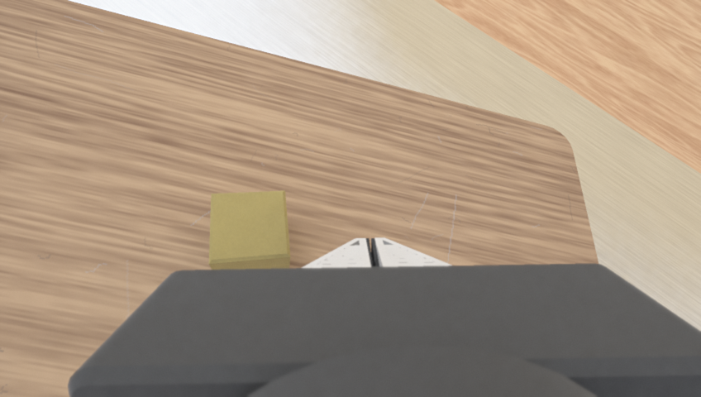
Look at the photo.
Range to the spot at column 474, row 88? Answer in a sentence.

The depth is 234 millimeters.

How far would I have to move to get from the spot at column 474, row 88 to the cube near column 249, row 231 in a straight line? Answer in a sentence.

It comes to 183 millimeters.

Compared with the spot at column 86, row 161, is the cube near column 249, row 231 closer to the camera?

yep

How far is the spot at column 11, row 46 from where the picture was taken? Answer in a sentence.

It's 178 millimeters away.

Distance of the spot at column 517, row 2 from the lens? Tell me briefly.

About 481 millimeters from the camera.

